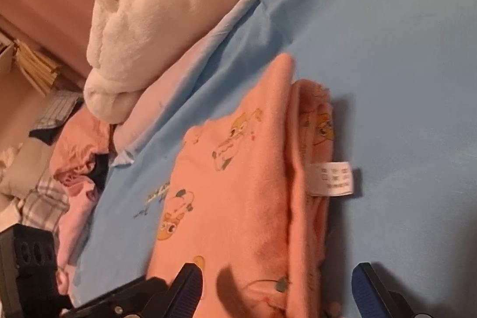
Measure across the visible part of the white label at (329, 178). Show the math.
True size ~ 1.8 cm
Opposite edges: (329, 162), (330, 196)
Apparent size = sqrt((330 - 329)**2 + (196 - 162)**2) = 34 px
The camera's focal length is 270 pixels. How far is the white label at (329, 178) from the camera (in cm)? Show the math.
Depth = focal length * true size / apparent size = 270 * 1.8 / 34 = 14.3 cm
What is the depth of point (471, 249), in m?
0.087
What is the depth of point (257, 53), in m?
0.254
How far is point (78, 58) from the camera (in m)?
1.086
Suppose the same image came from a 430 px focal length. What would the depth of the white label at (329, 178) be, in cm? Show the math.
Depth = focal length * true size / apparent size = 430 * 1.8 / 34 = 22.8 cm
